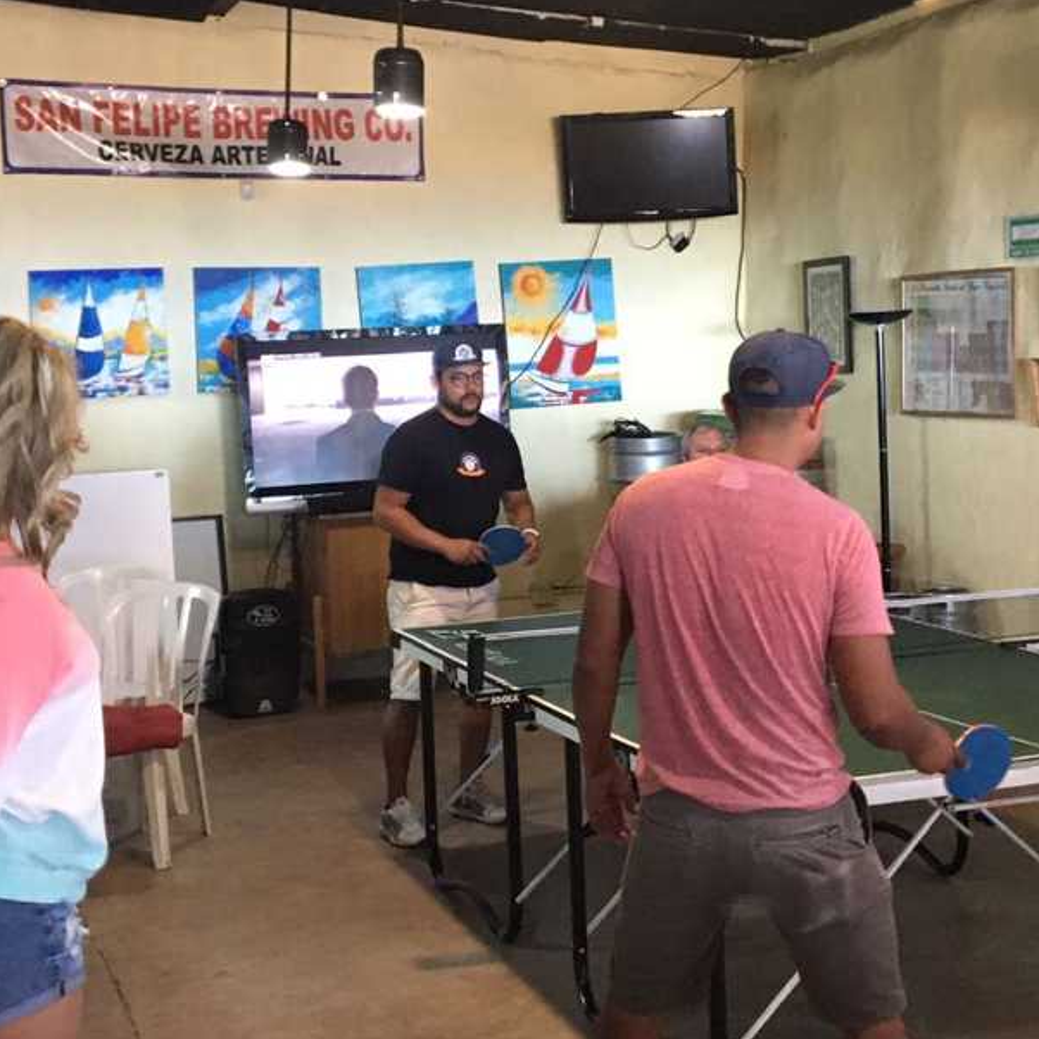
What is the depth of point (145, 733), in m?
4.605
